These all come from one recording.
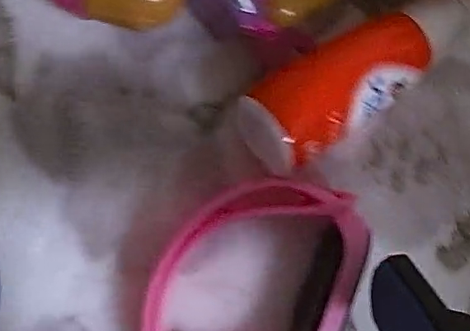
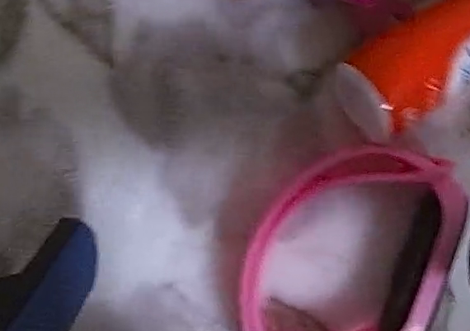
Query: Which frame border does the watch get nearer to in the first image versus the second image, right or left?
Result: Left
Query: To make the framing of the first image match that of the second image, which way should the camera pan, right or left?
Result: Left
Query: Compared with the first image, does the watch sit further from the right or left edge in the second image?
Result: Left
